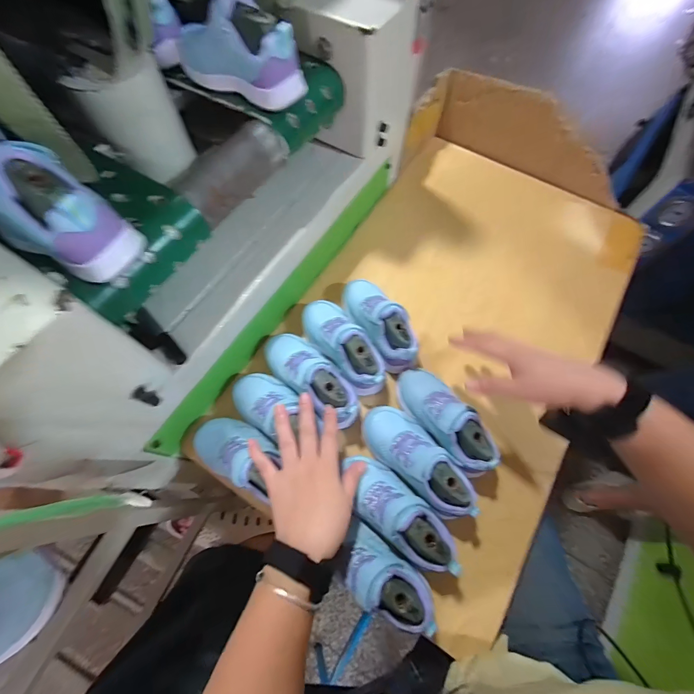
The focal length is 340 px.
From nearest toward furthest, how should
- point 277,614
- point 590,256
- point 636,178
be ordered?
point 277,614
point 590,256
point 636,178

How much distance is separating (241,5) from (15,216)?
0.302 metres

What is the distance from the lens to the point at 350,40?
1.333 feet

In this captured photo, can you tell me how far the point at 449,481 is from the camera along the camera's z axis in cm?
39.5

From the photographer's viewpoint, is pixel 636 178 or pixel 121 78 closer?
pixel 121 78

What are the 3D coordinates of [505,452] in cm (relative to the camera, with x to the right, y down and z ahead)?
(23.4, 15.6, 49.5)

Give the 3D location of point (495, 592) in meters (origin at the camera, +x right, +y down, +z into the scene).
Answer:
(0.186, 0.307, 0.419)

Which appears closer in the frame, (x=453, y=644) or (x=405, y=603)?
(x=405, y=603)

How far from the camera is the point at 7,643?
0.307 m

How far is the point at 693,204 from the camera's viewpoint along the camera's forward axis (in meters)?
0.808

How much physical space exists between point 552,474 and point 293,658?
1.275 ft

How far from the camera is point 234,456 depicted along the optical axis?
41.3 centimetres

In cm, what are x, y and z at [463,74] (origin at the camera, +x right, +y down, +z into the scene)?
(22.3, -52.3, 64.2)

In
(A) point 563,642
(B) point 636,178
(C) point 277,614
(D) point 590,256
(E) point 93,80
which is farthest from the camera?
(B) point 636,178

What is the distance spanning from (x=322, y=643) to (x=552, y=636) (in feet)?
2.763

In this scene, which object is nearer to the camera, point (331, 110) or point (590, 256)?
point (331, 110)

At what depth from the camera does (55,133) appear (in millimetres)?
294

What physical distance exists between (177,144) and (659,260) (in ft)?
4.249

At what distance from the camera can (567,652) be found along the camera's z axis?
391mm

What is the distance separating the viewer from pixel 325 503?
0.361 meters

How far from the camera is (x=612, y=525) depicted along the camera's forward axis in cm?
107.5

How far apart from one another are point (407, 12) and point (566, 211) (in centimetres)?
45.1

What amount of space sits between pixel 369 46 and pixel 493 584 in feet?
2.233
